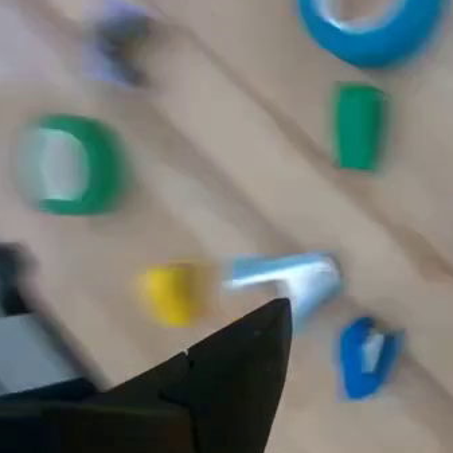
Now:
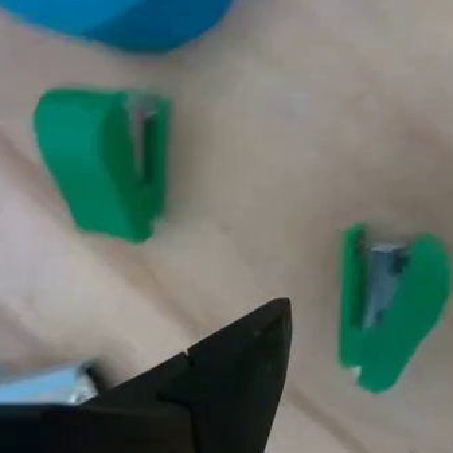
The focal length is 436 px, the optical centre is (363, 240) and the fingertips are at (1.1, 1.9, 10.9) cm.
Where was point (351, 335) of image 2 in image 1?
out of view
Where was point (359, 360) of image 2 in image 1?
out of view
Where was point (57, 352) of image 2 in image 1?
[308, 249]
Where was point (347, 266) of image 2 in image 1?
out of view
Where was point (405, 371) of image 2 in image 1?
out of view
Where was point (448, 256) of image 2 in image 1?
out of view
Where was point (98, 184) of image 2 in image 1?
[360, 138]
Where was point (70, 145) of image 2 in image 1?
[350, 116]
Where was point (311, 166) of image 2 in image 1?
out of view
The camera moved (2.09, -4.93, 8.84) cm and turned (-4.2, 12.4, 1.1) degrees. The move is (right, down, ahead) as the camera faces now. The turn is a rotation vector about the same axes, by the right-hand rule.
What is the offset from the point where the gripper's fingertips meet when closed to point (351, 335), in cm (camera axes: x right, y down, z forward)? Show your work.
In image 1: out of view, so can't triangulate
Depth by eye ≈ 11.4 cm
Right of the camera = (x - centre x) * depth / focal length = (351 - 363) * 11.4 / 436 = -0.3 cm
Down from the camera = (y - centre y) * depth / focal length = (335 - 240) * 11.4 / 436 = 2.5 cm
Offset = (right, down, depth) - fingertips = (-0.3, 2.5, 11.4) - (1.1, 1.9, 10.9) = (-1.4, 0.6, 0.5) cm
If I closed now, would that point be between the fingertips? yes
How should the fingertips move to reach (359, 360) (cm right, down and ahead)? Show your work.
In image 1: out of view, so can't triangulate
Depth by eye ≈ 11.4 cm
Right of the camera = (x - centre x) * depth / focal length = (359 - 363) * 11.4 / 436 = -0.1 cm
Down from the camera = (y - centre y) * depth / focal length = (360 - 240) * 11.4 / 436 = 3.1 cm
Offset = (right, down, depth) - fingertips = (-0.1, 3.1, 11.4) - (1.1, 1.9, 10.9) = (-1.2, 1.2, 0.5) cm
If I closed now, would that point be between the fingertips? maybe
